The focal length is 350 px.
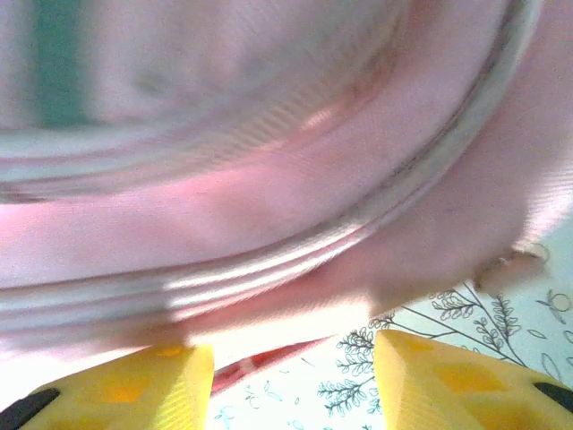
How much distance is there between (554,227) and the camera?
143 mm

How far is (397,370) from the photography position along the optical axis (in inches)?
3.00

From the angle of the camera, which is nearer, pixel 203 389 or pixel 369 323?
pixel 203 389

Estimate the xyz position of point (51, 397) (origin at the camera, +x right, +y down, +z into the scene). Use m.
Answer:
(-0.042, 0.033, 0.062)

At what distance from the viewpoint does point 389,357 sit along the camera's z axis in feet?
0.268

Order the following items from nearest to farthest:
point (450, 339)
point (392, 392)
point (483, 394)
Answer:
point (483, 394) → point (392, 392) → point (450, 339)

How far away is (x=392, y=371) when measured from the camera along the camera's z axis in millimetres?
80

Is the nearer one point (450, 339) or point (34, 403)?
point (34, 403)

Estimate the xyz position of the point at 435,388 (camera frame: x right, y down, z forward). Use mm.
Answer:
(26, 31, 63)

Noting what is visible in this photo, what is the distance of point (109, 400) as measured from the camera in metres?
0.062

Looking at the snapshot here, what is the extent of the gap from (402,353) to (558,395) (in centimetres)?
2.7

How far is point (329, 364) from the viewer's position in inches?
5.89

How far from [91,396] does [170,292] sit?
1.11 inches

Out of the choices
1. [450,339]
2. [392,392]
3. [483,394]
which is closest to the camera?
[483,394]

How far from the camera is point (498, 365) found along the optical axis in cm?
7.0

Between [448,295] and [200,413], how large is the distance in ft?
0.358

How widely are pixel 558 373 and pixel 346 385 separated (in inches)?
3.21

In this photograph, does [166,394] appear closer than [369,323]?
Yes

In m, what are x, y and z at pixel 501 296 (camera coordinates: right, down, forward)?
(0.087, 0.033, 0.142)

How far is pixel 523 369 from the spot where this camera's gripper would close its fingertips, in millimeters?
52

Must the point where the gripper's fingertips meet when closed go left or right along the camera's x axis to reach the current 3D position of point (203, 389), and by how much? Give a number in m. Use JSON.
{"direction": "left", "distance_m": 0.022}

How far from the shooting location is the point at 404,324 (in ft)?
0.482

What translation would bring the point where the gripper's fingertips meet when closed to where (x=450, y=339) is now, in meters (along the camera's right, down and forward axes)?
(0.065, 0.016, 0.049)

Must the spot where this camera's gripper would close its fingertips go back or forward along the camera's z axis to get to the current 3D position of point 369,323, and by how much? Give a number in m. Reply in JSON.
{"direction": "forward", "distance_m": 0.056}

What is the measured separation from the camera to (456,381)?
72mm

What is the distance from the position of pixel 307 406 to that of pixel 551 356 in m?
0.099
